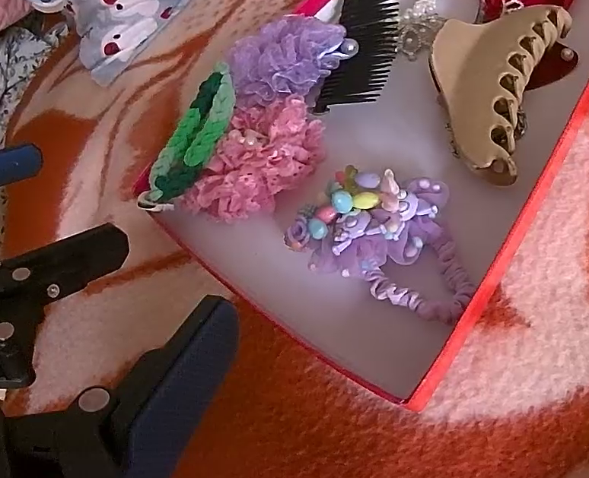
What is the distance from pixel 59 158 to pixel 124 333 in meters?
0.264

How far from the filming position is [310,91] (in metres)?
0.266

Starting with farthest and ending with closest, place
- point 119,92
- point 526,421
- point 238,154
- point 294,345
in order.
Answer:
point 119,92, point 238,154, point 294,345, point 526,421

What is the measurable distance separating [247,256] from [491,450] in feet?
0.499

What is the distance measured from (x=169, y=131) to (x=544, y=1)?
0.277m

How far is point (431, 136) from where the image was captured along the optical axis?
0.777ft

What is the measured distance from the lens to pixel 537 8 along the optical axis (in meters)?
0.207

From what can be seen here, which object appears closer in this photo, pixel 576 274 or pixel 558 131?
pixel 576 274

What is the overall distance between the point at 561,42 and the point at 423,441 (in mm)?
228

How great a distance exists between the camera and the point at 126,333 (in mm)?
240

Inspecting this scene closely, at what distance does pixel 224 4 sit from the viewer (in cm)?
41.8

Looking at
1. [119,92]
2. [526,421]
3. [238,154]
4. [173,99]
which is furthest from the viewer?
[119,92]

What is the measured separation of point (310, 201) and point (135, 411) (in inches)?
7.26

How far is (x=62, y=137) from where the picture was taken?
441mm

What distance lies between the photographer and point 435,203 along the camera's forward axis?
0.206 metres

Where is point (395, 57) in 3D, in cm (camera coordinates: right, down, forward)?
(6.1, -11.4, 27.6)

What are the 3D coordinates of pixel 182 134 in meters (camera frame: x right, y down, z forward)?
(-0.066, -0.056, 0.261)

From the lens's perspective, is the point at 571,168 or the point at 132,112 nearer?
the point at 571,168

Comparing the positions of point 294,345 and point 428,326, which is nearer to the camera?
point 428,326

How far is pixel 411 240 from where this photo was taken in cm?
19.8

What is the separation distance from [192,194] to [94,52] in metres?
0.310

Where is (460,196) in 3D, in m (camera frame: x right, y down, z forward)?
(0.079, -0.020, 0.213)

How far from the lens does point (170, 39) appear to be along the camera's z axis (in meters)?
0.434
